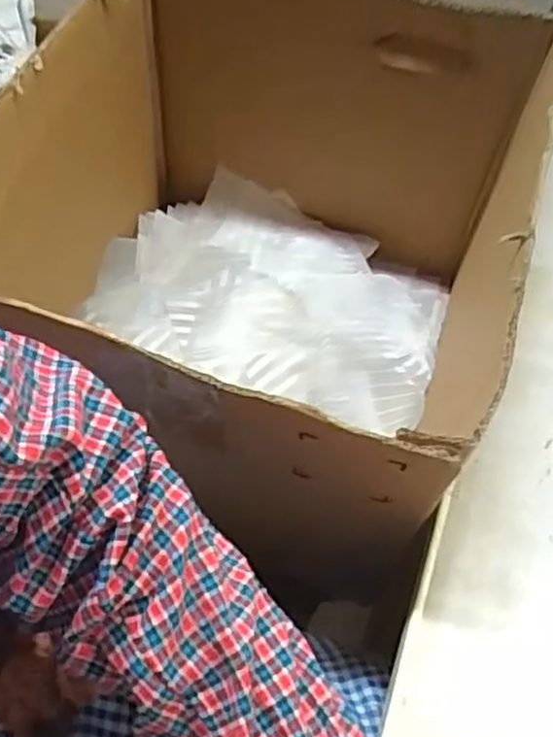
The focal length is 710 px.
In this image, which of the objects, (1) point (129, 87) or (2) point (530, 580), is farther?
(1) point (129, 87)

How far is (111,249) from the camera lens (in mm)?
730

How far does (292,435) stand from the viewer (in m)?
0.38

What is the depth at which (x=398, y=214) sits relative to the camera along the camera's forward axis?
76.9 cm

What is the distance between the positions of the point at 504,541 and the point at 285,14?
45.5 centimetres

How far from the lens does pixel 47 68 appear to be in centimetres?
52.9

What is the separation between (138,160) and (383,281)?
28.1 centimetres

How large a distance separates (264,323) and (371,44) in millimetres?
252

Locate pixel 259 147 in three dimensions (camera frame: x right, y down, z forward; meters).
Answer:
(-0.021, -0.228, 0.770)

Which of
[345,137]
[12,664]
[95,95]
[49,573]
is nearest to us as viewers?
[49,573]

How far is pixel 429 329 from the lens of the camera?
0.73 meters

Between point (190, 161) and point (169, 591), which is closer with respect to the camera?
point (169, 591)

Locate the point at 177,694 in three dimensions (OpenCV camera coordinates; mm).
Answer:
(-41, 134, 279)

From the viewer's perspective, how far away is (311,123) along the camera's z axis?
72.5 centimetres

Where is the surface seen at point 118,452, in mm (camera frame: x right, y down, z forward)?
(-67, 36, 294)

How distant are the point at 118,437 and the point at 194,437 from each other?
0.444 ft

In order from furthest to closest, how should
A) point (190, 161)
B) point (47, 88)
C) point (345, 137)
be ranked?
point (190, 161)
point (345, 137)
point (47, 88)

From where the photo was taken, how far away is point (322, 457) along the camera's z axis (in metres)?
0.39

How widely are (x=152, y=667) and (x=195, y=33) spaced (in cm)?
57.2

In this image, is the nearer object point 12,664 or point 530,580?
point 12,664

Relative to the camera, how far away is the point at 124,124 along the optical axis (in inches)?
27.22

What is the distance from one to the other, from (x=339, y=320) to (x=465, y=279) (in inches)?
5.32

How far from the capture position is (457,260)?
2.489 feet
